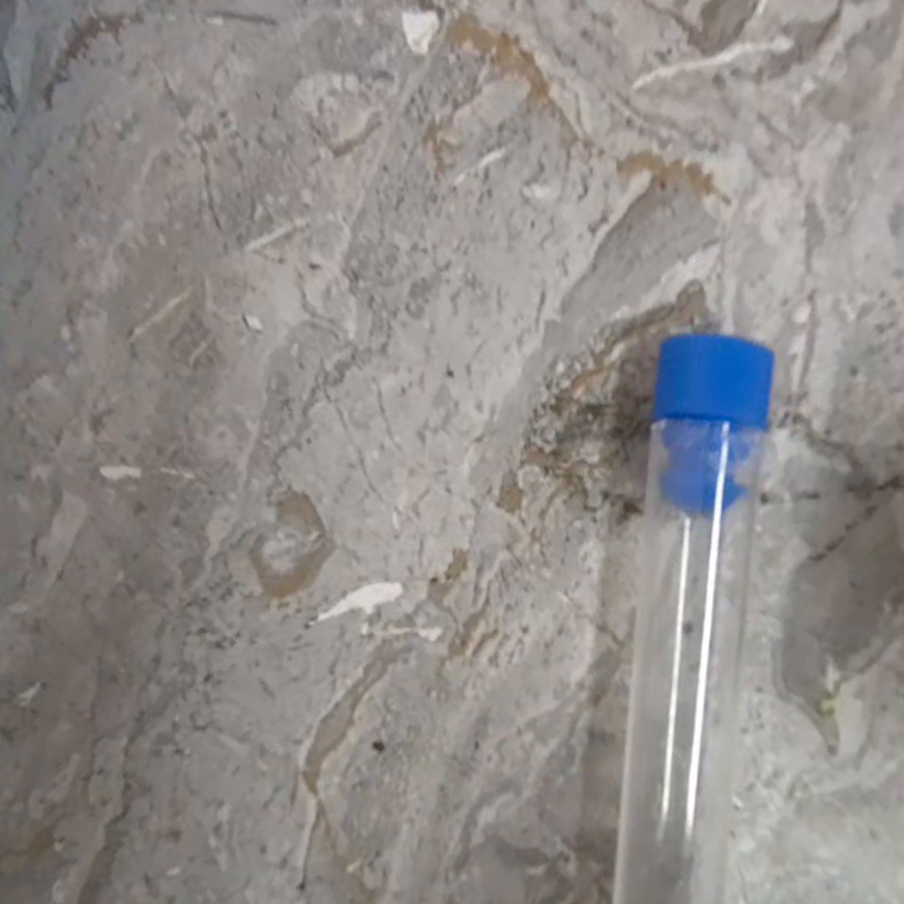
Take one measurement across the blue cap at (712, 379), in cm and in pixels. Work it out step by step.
True size ~ 1.4 cm
Edges: (658, 374), (771, 385)
Size in the image = sqrt((771 - 658)**2 + (385 - 374)**2) = 114 px
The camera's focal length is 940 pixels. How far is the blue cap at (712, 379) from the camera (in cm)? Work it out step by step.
Depth = focal length * true size / size in the image = 940 * 1.4 / 114 = 11.5 cm
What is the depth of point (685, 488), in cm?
12.5
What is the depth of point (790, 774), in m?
0.131
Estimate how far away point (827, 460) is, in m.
0.132
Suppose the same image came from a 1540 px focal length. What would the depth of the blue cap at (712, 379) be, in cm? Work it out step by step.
Depth = focal length * true size / size in the image = 1540 * 1.4 / 114 = 18.9 cm
